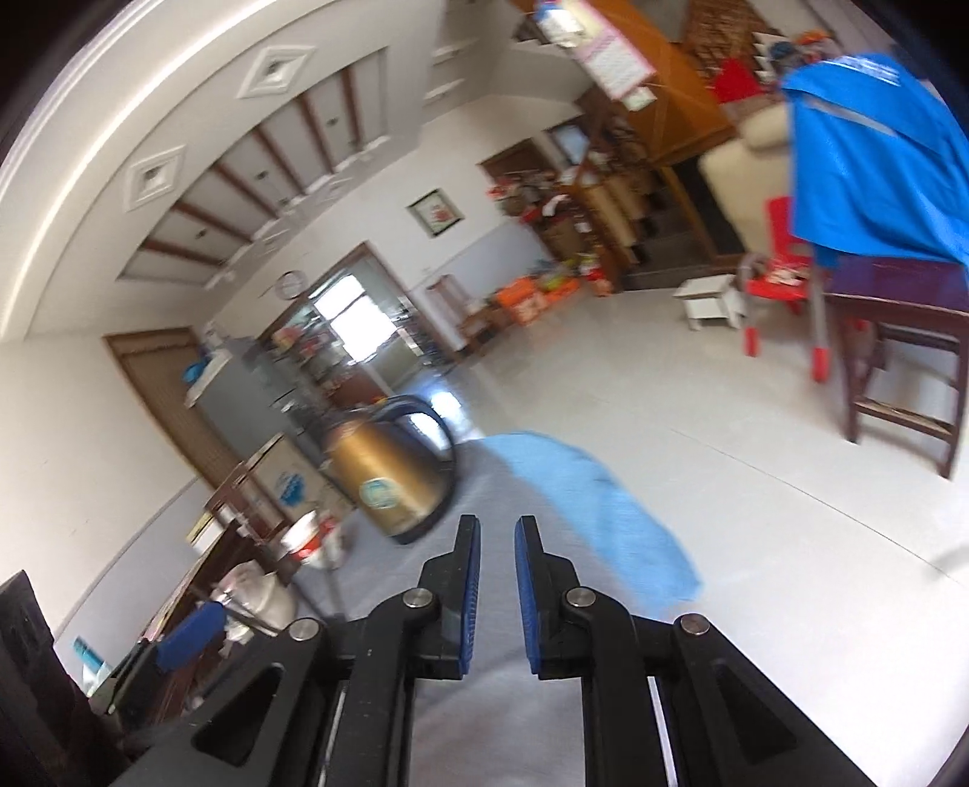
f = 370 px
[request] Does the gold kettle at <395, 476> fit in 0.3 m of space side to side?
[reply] yep
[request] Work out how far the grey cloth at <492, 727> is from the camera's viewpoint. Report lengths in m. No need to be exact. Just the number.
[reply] 0.24
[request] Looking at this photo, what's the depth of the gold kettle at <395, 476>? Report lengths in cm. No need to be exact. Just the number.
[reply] 55
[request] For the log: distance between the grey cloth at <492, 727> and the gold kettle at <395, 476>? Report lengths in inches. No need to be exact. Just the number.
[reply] 15
